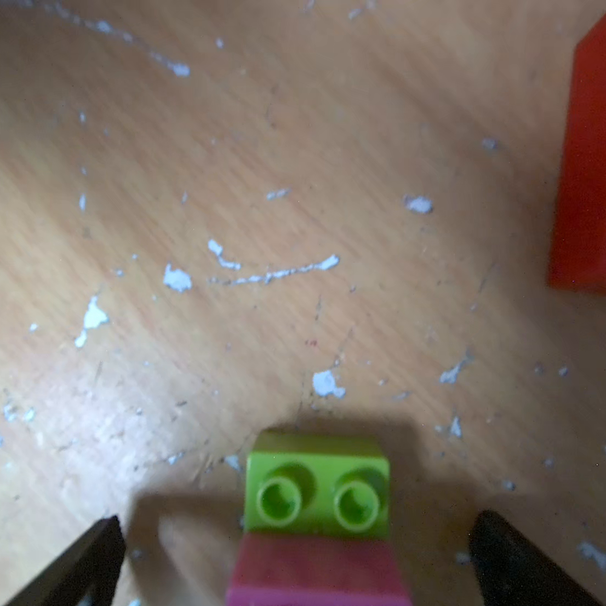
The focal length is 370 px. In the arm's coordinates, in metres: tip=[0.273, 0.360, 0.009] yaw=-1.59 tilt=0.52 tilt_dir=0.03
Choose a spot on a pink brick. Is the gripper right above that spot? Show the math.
Pink brick: pixel (315, 594)
Where the gripper would land: (287, 536)
Error right in the image ~ 0.006 m
Error up in the image ~ 0.000 m
Image right, in the arm's axes = (cos(yaw), sin(yaw)) = (cos(-1.59), sin(-1.59)) = (-0.019, -1.000)
Image up, in the arm's axes = (-sin(yaw), cos(yaw)) = (1.000, -0.019)
Move = error right * image right + error up * image up = 0.006 * (-0.019, -1.000) + 0.000 * (1.000, -0.019) = (0.000, -0.006) m
Goal = tip + move = (0.273, 0.360) + (0.000, -0.006) = (0.273, 0.354) m
Length of the move = sqrt(0.000**2 + (-0.006)**2) = 0.006 m
Lined up (within 0.02 m)? 0.006 < 0.02, so yes
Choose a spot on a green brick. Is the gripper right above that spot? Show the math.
Green brick: pixel (319, 480)
Where the gripper would land: (287, 536)
Error right in the image ~ 0.008 m
Error up in the image ~ 0.016 m
Image right, in the arm's axes = (cos(yaw), sin(yaw)) = (cos(-1.59), sin(-1.59)) = (-0.019, -1.000)
Image up, in the arm's axes = (-sin(yaw), cos(yaw)) = (1.000, -0.019)
Move = error right * image right + error up * image up = 0.008 * (-0.019, -1.000) + 0.016 * (1.000, -0.019) = (0.016, -0.008) m
Goal = tip + move = (0.273, 0.360) + (0.016, -0.008) = (0.289, 0.352) m
Length of the move = sqrt(0.016**2 + (-0.008)**2) = 0.018 m
Lined up (within 0.02 m)? 0.018 < 0.02, so yes
